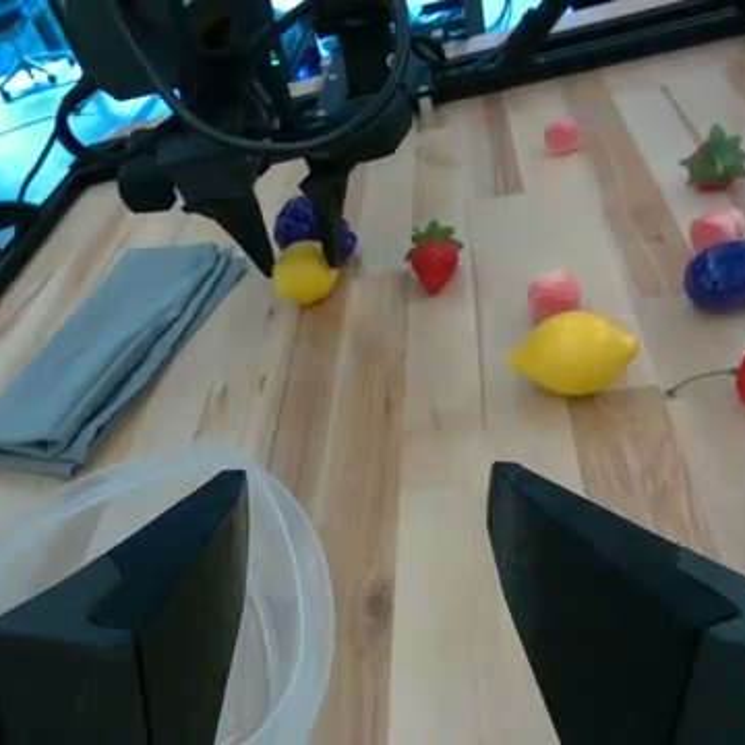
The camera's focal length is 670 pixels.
1. If the right side of the image is trimmed away right up to the gripper, is the red strawberry seen at x=435, y=247 removed?
yes
2. Suppose someone at the camera is told the red strawberry seen at x=435, y=247 is rightward of the yellow fruit seen at x=574, y=354. Were they told the truth?
no
3. Would the grey-blue cloth seen at x=36, y=435 have to move leftward in the picture to reach its centre?
no
